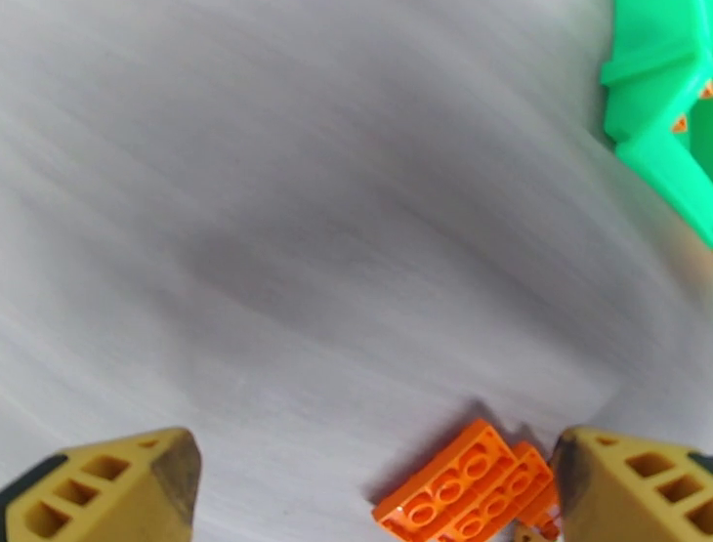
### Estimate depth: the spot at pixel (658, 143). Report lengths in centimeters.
13.9 cm from the camera.

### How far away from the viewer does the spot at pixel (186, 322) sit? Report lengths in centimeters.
13.4 cm, roughly.

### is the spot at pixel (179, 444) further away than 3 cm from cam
yes

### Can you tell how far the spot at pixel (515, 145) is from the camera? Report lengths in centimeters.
Roughly 16.4 cm.

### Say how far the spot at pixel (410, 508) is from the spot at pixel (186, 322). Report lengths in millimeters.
Estimated: 120 mm.

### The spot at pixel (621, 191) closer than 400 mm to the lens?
yes

